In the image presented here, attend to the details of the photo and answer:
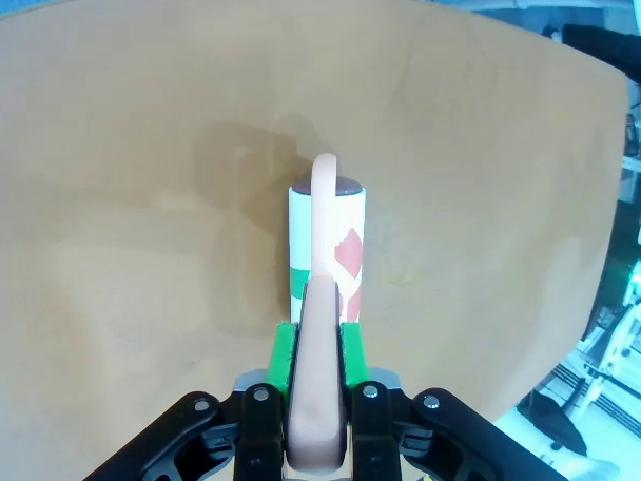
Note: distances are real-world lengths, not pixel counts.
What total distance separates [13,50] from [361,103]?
20.9 centimetres

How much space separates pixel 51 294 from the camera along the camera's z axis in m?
0.174

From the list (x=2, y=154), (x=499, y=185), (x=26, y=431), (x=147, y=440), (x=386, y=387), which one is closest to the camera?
(x=147, y=440)

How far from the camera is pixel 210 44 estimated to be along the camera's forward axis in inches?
7.06

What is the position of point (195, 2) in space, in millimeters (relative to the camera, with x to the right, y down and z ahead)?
(-65, -125, 167)

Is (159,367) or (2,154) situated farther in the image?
(159,367)

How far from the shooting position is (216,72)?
0.186 metres

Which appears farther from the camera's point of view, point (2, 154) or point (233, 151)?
point (233, 151)

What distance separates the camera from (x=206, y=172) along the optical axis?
0.202 metres

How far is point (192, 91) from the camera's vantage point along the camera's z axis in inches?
7.22

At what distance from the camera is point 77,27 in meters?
0.141

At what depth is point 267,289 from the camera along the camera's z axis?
24.5cm

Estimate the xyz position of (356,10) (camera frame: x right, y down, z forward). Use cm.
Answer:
(2.4, -14.7, 21.3)

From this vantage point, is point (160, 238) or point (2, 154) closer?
point (2, 154)

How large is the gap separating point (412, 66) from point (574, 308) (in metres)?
0.589

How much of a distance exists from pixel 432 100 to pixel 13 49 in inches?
10.79

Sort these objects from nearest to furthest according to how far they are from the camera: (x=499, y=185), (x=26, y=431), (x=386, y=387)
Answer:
(x=386, y=387)
(x=26, y=431)
(x=499, y=185)

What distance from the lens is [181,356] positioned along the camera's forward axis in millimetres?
227

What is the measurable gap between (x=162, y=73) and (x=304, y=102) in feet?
0.277

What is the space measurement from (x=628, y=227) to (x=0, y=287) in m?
1.971

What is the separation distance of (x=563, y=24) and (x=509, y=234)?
2105 mm

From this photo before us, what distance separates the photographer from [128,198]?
0.603 ft

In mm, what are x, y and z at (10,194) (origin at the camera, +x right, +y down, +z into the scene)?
(-158, -24, 148)
